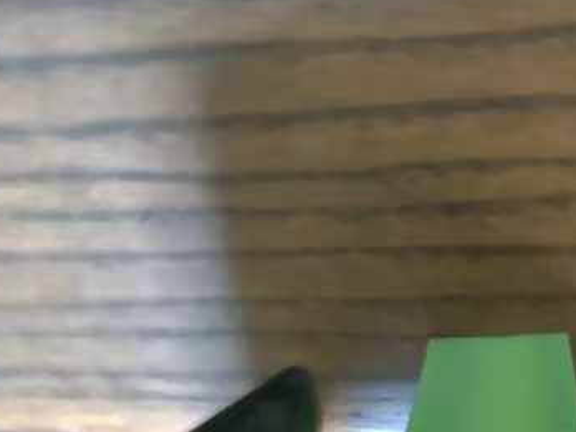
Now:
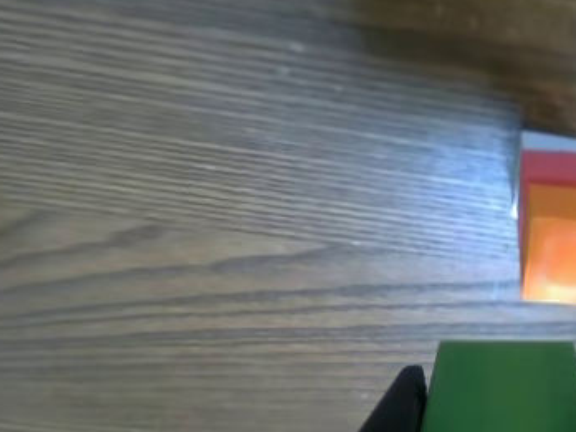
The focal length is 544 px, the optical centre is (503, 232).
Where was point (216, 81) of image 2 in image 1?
out of view
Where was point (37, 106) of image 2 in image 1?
out of view
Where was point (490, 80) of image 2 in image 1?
out of view
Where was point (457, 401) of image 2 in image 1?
on the gripper
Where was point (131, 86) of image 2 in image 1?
out of view
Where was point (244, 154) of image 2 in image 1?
out of view
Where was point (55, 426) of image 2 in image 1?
out of view
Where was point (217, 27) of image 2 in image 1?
out of view
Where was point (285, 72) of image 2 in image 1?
out of view
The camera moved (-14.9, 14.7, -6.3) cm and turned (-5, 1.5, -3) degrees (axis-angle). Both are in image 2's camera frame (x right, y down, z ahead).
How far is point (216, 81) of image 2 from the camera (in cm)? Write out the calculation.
In image 1: out of view, so can't triangulate
Depth ≈ 20.2 cm
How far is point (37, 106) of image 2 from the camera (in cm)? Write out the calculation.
In image 1: out of view, so can't triangulate
Depth ≈ 20.5 cm
